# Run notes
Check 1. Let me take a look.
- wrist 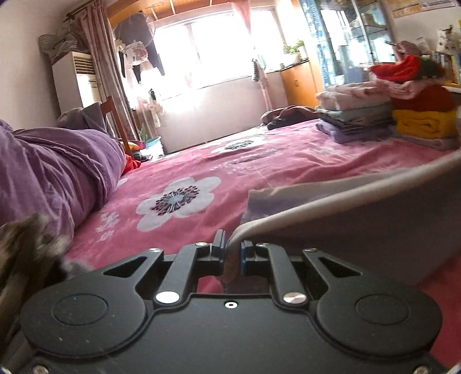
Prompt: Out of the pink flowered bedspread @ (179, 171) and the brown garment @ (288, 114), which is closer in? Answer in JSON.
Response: {"estimate": "pink flowered bedspread"}

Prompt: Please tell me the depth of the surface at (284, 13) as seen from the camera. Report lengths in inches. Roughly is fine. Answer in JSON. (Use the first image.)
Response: {"estimate_in": 98}

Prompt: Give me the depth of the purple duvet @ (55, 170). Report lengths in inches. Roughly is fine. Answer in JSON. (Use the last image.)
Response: {"estimate_in": 15}

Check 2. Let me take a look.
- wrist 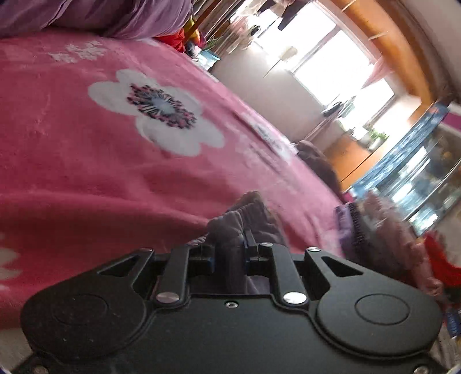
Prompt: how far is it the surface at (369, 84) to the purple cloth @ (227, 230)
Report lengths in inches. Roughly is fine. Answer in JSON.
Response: {"estimate_in": 139}

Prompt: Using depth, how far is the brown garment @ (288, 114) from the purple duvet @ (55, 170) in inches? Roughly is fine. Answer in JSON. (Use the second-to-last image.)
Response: {"estimate_in": 40}

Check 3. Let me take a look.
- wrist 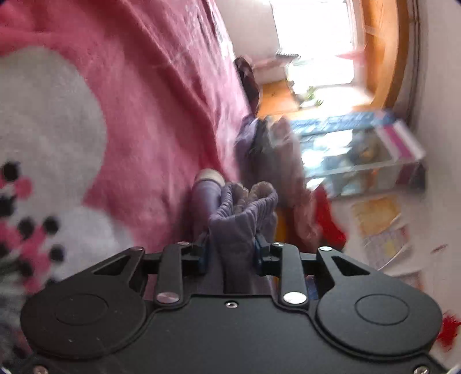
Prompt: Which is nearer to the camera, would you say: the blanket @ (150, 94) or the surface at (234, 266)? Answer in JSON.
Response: {"estimate": "surface at (234, 266)"}

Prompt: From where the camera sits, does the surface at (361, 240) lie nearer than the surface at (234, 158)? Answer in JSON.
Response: {"estimate": false}

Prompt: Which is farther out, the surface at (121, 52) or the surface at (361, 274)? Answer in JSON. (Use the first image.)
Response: {"estimate": "surface at (121, 52)"}

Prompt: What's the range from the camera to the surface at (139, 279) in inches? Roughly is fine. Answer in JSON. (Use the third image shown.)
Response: {"estimate_in": 3}

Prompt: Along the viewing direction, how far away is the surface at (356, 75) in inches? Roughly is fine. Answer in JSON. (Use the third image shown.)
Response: {"estimate_in": 109}

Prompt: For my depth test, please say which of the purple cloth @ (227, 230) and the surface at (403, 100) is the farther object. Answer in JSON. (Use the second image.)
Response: {"estimate": "surface at (403, 100)"}

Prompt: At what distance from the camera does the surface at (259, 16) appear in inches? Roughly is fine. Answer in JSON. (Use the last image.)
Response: {"estimate_in": 89}

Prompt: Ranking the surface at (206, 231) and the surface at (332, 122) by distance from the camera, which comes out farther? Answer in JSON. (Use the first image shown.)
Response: {"estimate": "surface at (332, 122)"}

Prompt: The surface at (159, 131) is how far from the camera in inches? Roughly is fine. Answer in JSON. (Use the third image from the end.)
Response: {"estimate_in": 122}

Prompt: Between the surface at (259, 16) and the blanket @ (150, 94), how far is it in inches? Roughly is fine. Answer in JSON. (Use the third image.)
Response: {"estimate_in": 124}

